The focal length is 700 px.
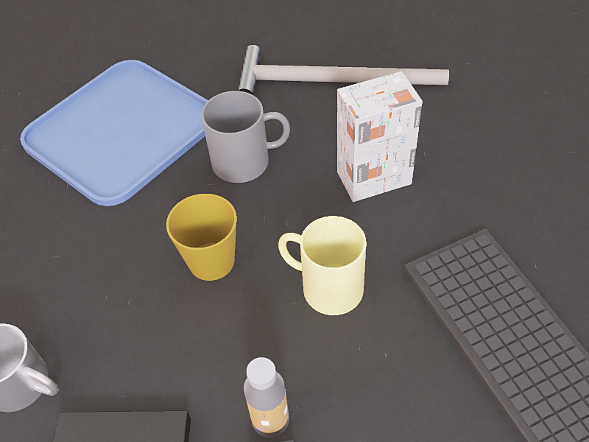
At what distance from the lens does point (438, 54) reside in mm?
1208

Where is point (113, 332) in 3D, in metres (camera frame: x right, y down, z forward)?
(-0.235, 0.145, 0.910)

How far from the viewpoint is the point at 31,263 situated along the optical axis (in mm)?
983

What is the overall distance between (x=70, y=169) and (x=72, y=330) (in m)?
0.285

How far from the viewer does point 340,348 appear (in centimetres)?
88.1

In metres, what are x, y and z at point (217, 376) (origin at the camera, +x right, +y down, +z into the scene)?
(-0.095, 0.191, 0.866)

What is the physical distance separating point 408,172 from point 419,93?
20.1 cm

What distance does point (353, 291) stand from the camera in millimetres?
879

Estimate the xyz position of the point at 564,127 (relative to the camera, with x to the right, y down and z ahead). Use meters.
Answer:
(0.419, -0.145, 1.090)

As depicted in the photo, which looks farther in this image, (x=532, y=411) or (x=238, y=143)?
(x=238, y=143)

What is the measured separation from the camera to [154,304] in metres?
0.932

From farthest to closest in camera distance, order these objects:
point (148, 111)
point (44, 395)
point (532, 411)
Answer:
point (148, 111) > point (44, 395) > point (532, 411)

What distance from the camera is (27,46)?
4.190 feet

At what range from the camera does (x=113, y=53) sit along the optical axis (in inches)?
49.32

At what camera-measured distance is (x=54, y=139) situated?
112.4 cm

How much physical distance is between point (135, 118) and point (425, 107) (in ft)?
1.541

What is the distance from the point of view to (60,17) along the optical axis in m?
1.325

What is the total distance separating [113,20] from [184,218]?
56.3cm

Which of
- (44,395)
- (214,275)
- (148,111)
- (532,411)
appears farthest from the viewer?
(148,111)

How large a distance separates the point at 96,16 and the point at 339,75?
49.8 cm

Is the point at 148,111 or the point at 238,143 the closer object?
the point at 238,143

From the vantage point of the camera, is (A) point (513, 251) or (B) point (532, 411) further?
(A) point (513, 251)

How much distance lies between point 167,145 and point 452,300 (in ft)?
1.651
